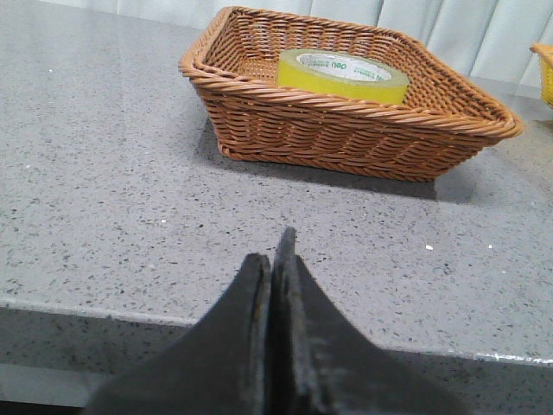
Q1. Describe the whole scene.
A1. A speckled grey countertop fills most of the view, with its front edge running across the lower part of the photo. Towards the back sits a woven container holding something round, and part of another item shows at the right edge. The dark tips of a gripper reach in from the bottom.

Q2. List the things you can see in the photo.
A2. A brown woven basket, a round yellow-green object with a pale label inside it, a speckled grey countertop, part of a yellow object at the right edge, and dark gripper fingers at the bottom.

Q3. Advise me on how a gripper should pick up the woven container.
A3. Pinch one side of its rim with a jaw on either side of the wall, and lift slowly while keeping it level so nothing inside slides out.

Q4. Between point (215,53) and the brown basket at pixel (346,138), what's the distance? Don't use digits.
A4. one hundred fifty-nine millimetres

